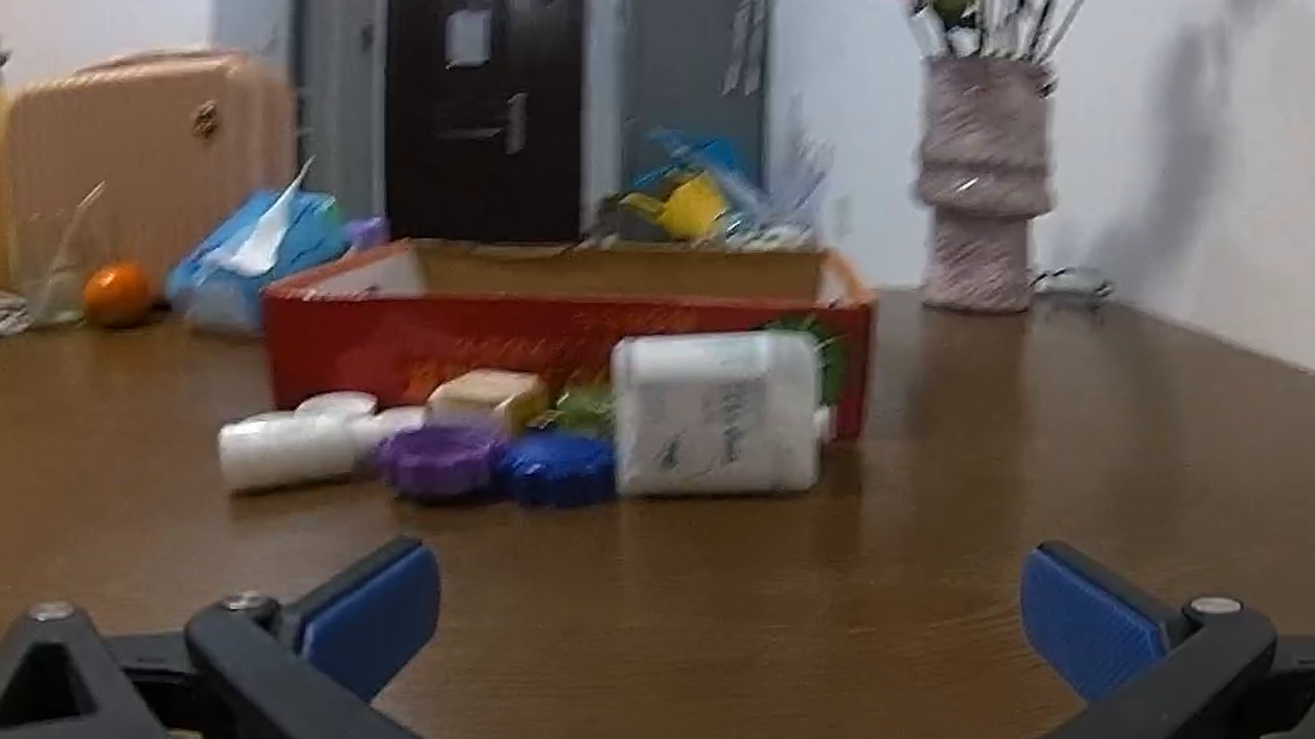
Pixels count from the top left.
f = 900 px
### If you stuck a marker halfway between the purple lid near (437, 462) and the large white bottle near (714, 420), which side of the marker would the large white bottle near (714, 420) be on, left or right?
right

### If the cream block near (488, 392) were mistakenly moved to exactly where the large white bottle near (714, 420) is, would it shift to the left or right?
right

### Tapping the smaller white bottle near (287, 450) on its right edge sends it which way, toward the centre or away from the centre of the image?
away from the centre

### Between saying the smaller white bottle near (287, 450) is on the photo's right and saying it is on the photo's left, which is the mistake, the first or the second?
the first

### Within the frame, could more equal-width items be lined up side by side to the right of the purple lid near (437, 462) than to its left?
yes

